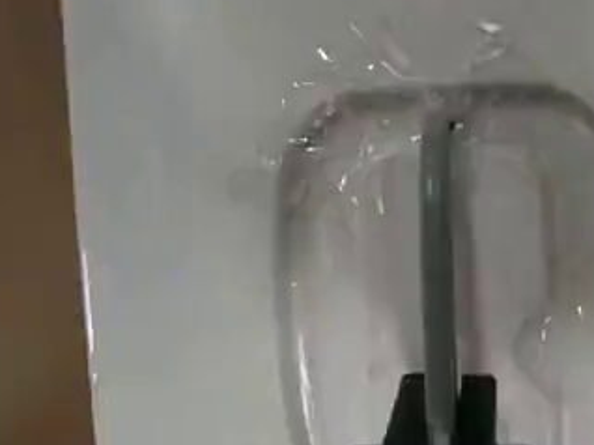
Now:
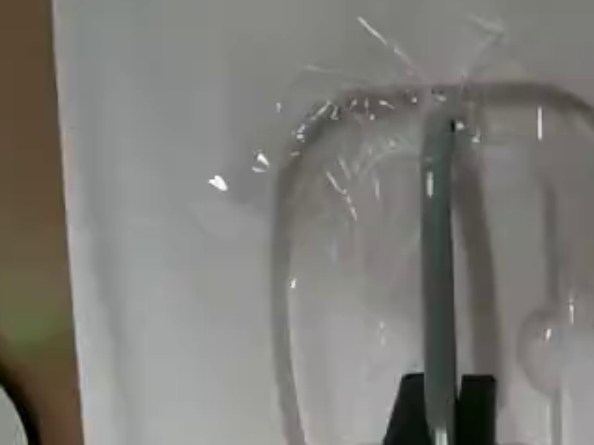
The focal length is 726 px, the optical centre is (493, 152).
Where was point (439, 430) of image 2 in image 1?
moved
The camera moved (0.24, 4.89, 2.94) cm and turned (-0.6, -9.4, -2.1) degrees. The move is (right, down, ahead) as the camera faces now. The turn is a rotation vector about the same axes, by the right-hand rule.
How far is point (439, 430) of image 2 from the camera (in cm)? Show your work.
Same point in image 1: it moved, so can't triangulate
Depth ≈ 13.8 cm
